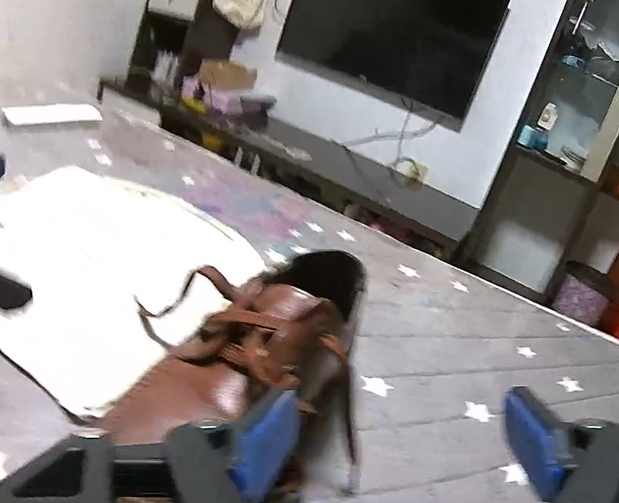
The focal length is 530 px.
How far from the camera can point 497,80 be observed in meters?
2.175

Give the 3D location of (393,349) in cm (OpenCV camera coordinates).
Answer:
(7.0, 8.3, 44.4)

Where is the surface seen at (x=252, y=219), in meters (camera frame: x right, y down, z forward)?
(-0.065, -0.036, 0.605)

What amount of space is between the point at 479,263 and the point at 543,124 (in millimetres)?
756

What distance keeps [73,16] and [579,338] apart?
2447mm

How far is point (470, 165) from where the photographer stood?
2.334 m

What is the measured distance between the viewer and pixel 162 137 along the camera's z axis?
77.5 centimetres

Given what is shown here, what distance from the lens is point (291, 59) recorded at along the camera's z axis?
8.510 ft

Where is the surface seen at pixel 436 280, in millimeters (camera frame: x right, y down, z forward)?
(146, 33, 605)

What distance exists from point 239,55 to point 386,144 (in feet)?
3.119

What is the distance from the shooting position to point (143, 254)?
0.465 m

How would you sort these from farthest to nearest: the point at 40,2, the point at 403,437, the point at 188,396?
the point at 40,2, the point at 403,437, the point at 188,396

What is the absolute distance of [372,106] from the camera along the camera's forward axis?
247.6 cm

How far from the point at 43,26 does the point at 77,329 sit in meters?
2.250

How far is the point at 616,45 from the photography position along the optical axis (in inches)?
65.12

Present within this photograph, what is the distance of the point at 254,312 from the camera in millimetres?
280

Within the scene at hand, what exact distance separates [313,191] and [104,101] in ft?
3.896

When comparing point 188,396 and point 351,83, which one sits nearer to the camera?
point 188,396

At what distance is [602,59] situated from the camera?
5.555 feet

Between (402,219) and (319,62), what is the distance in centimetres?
99.9

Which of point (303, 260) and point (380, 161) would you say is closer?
point (303, 260)

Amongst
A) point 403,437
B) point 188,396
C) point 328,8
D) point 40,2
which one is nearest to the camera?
point 188,396

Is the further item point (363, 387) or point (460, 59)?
point (460, 59)
